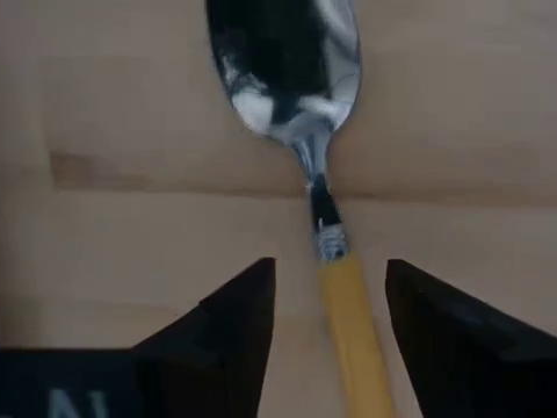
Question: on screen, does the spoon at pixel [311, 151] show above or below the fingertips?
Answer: Above.

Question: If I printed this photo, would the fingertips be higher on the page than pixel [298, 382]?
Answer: Yes.

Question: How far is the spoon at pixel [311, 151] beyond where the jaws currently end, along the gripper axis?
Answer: 2.0 cm.

